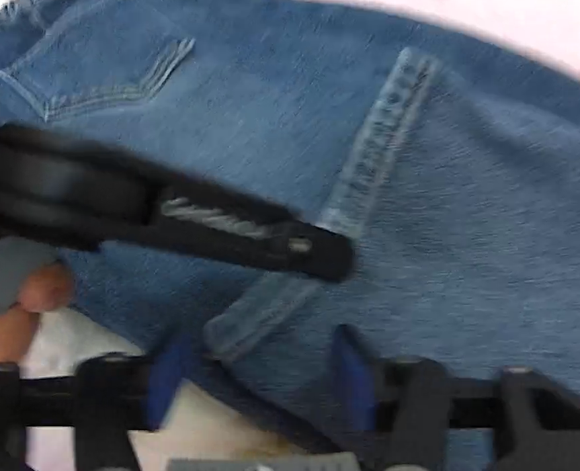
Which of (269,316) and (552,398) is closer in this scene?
(552,398)

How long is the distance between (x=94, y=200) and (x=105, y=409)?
1.77 inches

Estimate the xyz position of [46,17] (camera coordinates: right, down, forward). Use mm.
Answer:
(-206, -185, 361)

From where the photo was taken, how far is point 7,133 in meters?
0.092

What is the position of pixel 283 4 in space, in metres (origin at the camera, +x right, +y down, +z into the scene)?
(-0.004, -0.168, 0.338)

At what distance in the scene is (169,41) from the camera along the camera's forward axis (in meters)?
0.344

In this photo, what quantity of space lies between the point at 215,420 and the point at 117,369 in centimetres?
8.8

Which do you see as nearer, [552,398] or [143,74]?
[552,398]

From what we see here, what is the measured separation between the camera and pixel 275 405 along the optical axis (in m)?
0.157

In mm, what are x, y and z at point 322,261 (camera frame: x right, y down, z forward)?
(10, 8, 149)

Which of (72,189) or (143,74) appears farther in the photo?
(143,74)

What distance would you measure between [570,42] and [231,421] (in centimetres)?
29.1

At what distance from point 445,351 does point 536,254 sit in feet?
0.179

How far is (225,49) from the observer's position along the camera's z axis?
326 millimetres

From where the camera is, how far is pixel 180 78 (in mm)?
318

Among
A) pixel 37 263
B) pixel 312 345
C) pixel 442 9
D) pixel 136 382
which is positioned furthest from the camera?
pixel 442 9

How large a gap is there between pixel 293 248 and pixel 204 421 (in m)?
0.076

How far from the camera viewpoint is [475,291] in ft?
0.601

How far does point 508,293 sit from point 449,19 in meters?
0.207

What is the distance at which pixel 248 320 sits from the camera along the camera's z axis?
0.549ft

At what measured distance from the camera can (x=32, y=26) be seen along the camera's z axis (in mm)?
352

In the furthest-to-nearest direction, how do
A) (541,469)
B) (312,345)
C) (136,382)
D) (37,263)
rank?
1. (312,345)
2. (37,263)
3. (136,382)
4. (541,469)

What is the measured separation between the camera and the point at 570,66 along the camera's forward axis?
0.256 m
